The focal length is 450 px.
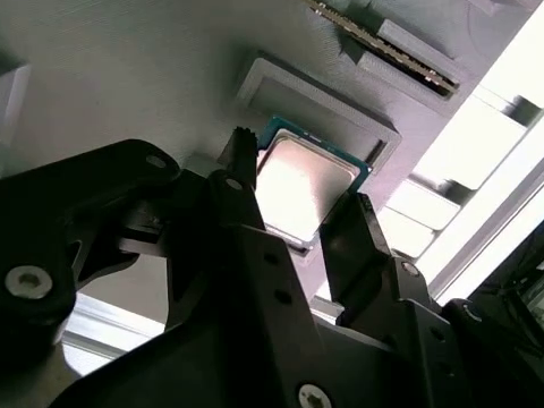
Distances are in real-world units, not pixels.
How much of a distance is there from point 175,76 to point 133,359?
0.113 m

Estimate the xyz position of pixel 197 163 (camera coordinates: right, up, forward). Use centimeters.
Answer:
(-2.9, 1.5, 17.3)

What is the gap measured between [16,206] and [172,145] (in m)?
0.094

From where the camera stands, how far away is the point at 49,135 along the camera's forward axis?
0.545 feet

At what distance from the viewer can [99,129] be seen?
6.51 inches

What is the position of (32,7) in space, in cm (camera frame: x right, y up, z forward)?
(-7.8, 6.4, 14.4)

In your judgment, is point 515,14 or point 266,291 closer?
point 266,291

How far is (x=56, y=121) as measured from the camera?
16.4cm

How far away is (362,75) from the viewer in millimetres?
157

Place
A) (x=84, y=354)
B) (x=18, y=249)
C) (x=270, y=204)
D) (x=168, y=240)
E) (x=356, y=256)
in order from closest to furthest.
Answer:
1. (x=18, y=249)
2. (x=168, y=240)
3. (x=356, y=256)
4. (x=270, y=204)
5. (x=84, y=354)

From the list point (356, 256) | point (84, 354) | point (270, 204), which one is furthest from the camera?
point (84, 354)

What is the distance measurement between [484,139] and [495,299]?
3.912ft

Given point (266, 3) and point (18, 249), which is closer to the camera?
point (18, 249)

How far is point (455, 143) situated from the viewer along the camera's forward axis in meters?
0.180

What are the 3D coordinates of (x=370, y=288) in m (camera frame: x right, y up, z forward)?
(0.027, -0.024, 0.125)

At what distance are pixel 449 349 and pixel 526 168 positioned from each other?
0.416ft

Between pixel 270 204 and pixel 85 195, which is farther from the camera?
pixel 270 204

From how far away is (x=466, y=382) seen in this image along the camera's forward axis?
82mm

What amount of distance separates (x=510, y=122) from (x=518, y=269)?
1.170 meters

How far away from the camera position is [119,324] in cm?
22.5

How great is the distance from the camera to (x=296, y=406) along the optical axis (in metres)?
0.061

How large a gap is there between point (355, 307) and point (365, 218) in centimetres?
2.9

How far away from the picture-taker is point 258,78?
0.147 metres
